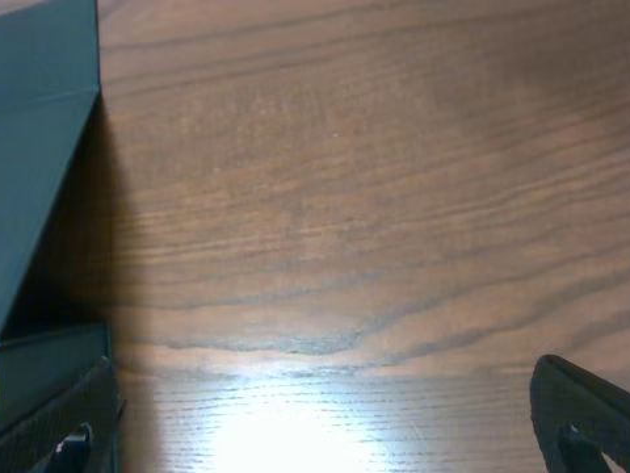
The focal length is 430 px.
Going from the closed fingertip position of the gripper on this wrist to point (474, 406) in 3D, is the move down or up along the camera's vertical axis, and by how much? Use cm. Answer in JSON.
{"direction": "down", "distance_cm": 5.8}

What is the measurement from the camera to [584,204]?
216 mm

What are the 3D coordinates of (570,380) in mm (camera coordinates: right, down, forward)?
(49, 27, 80)

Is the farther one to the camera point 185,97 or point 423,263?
point 185,97

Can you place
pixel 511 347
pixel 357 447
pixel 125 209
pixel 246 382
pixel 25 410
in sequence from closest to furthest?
1. pixel 25 410
2. pixel 511 347
3. pixel 357 447
4. pixel 246 382
5. pixel 125 209

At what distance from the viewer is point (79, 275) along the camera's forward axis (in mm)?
309

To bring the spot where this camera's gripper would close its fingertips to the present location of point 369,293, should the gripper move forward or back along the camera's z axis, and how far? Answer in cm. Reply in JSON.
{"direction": "forward", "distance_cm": 15.2}

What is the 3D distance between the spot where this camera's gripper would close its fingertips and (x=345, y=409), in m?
0.170

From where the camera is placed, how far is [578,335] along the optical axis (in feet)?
0.707

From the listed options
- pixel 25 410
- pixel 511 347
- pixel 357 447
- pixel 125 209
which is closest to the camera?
pixel 25 410

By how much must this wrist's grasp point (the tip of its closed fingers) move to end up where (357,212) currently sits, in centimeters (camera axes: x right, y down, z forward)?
(2.5, -4.9, 15.5)

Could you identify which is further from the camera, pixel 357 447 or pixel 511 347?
pixel 357 447

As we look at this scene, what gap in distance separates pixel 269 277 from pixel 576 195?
17.6 cm

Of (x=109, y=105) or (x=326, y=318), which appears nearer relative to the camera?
(x=326, y=318)

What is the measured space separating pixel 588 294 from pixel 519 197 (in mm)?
60

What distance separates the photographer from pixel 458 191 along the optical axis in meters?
0.234

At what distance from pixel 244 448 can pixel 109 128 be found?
0.237 m

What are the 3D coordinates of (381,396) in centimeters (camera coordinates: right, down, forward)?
(3.8, 9.1, 24.4)

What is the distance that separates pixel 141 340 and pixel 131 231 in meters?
0.075

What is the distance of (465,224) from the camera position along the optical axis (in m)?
0.233

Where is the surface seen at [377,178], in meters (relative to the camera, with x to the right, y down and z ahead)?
(0.036, -0.034, 0.247)

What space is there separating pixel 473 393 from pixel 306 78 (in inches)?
8.12

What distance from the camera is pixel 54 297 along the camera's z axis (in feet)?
1.031

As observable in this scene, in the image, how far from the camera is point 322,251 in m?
0.256

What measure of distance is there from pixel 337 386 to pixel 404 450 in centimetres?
5.0

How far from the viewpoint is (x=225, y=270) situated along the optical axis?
10.80 inches

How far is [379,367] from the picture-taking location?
245mm
